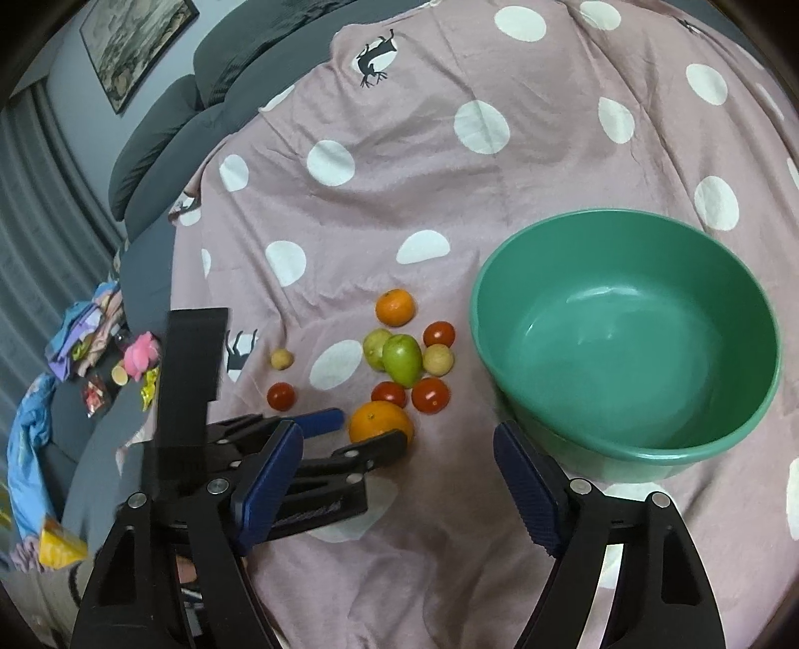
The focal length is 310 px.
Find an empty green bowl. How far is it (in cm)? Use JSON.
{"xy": [626, 334], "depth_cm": 19.6}
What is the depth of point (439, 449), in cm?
19.5
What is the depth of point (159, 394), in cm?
9.1
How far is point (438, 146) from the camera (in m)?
0.315
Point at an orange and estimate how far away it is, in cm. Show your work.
Pixel: (380, 419)
Edges: (347, 420), (413, 424)
Span in pixels = √((413 − 347)² + (424 − 420)²) = 66 px
Real span ≈ 4.6 cm
Depth = focal length × real span ÷ span in pixels = 310 × 4.6 ÷ 66 = 21.6 cm
